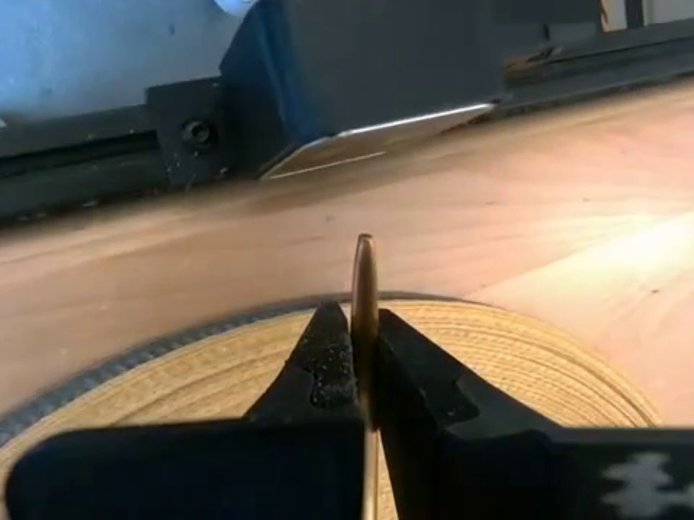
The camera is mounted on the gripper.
Q: how far away is the spot at column 503, row 90 from the camera in this shot
Report lengths in mm. A rough figure will do. Reply in plain English.
A: About 88 mm.
Q: Tell me the distance from the viewpoint to the spot at column 61, row 142. Report lengths in mm. A rough figure will do. Reply in plain English.
A: The camera is 105 mm from the spot at column 61, row 142.
Q: Estimate the distance from the camera to the spot at column 561, row 117. Report lengths in mm. A rough figure will do. Reply in plain English.
A: The spot at column 561, row 117 sits about 173 mm away.
